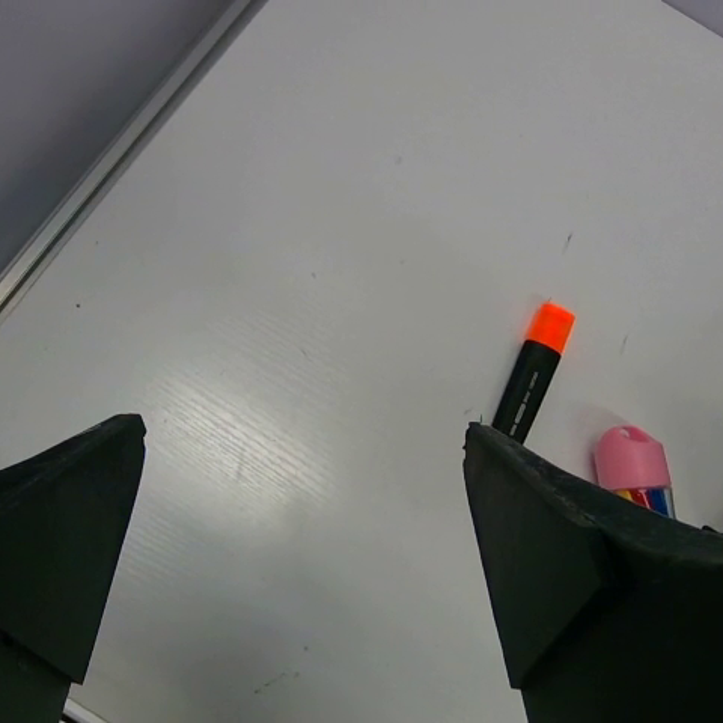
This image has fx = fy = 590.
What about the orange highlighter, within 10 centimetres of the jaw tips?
no
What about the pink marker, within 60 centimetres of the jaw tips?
yes
